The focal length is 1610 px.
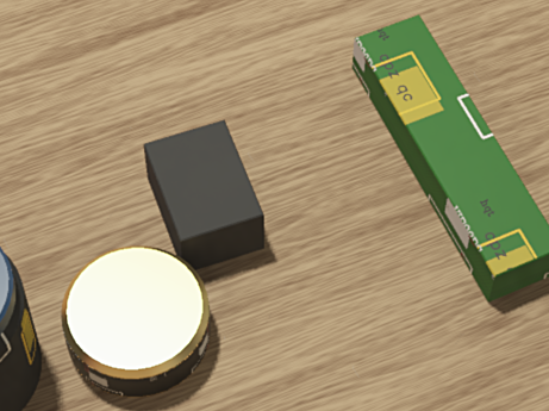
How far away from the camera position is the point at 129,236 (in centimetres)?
99.5

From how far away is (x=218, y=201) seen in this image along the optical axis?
958 millimetres

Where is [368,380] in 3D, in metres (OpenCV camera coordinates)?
(0.055, 0.103, 0.947)

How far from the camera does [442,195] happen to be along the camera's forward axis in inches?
38.53

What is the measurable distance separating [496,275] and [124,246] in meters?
0.23

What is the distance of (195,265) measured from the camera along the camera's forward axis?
0.98m

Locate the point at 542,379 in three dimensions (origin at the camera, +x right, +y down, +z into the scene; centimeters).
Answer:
(15.8, 10.3, 94.7)

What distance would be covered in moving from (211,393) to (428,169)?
7.51 inches

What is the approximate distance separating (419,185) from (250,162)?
0.11 meters

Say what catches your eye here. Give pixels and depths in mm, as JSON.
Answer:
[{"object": "box", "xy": [205, 195], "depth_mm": 960}, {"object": "can", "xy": [136, 321], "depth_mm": 927}]

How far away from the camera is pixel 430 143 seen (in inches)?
38.90

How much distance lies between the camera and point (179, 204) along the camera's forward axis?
3.140 ft

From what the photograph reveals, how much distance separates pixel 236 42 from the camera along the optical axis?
106.9 cm

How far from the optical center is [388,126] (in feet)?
3.38
